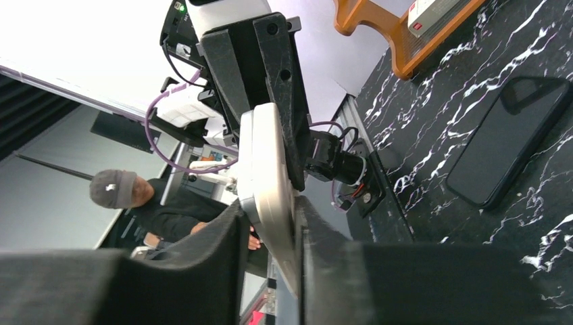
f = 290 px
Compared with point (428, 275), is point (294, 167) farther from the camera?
Yep.
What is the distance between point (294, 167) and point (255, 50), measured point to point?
Around 9.3 cm.
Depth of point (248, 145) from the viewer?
Around 13.4 cm.
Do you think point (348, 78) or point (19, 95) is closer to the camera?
Point (348, 78).
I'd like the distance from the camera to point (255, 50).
Around 21.3 cm.
